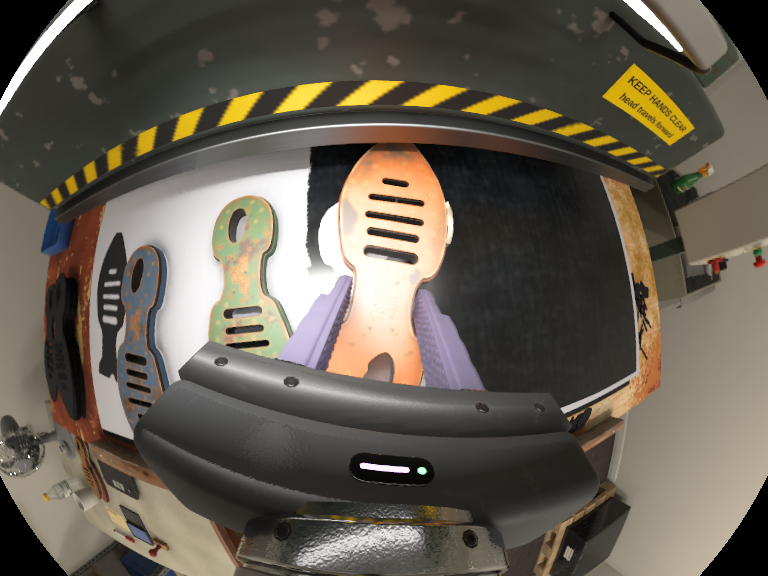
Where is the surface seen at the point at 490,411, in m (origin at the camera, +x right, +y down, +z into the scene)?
(0.033, 0.039, 0.069)

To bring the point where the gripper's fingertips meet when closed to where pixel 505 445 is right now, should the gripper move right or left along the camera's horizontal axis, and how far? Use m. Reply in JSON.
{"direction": "right", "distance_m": 0.033}

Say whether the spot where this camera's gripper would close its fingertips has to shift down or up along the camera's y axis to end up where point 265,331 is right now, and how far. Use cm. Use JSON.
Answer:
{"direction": "down", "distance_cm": 3.4}

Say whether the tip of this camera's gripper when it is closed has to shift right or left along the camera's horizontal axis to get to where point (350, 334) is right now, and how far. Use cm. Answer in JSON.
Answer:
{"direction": "left", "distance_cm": 2.5}

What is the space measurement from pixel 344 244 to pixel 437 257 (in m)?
0.08

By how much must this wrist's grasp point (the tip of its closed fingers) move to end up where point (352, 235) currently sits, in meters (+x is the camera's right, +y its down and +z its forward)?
(-0.025, -0.050, -0.002)

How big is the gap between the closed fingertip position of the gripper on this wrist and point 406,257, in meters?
0.04

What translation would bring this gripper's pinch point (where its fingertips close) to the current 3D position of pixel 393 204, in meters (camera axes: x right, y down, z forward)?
(0.009, -0.079, 0.007)

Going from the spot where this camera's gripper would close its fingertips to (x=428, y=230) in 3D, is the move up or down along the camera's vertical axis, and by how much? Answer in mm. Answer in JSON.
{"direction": "up", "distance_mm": 56}

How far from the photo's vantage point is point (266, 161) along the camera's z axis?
271 millimetres

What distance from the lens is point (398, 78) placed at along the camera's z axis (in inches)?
5.52

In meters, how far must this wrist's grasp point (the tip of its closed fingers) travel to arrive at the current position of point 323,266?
0.08

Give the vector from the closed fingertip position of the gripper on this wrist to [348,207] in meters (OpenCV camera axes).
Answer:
(-0.030, -0.075, 0.003)

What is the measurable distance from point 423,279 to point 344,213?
3.39 inches

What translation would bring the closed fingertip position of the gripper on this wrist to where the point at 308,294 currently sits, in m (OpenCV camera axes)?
(-0.075, 0.000, 0.041)

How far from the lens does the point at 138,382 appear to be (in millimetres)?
194

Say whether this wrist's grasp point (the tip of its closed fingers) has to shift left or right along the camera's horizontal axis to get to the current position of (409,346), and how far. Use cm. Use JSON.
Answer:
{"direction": "right", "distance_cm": 2.0}

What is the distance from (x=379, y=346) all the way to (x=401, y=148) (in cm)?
18.8

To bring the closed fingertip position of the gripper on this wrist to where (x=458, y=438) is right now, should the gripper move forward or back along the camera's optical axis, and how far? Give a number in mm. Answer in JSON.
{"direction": "back", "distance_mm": 149}

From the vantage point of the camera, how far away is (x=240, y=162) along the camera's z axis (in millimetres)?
269
